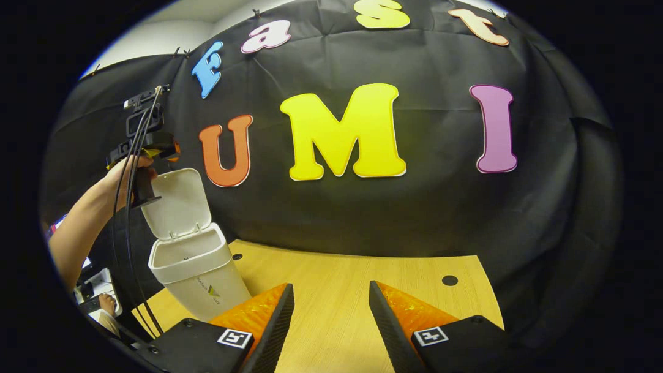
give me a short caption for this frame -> Gripper view of table and colorful letters
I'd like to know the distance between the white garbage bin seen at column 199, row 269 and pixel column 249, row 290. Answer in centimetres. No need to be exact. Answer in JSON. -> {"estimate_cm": 31}
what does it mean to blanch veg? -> Boil briefly, then chill in ice water
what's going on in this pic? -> A fisheye view past two orange and black gripper fingers shows a wooden table with an open white bin, a hand holding a black device on the left, and colorful letters spelling "Fast UMI" on a black cloth backdrop.
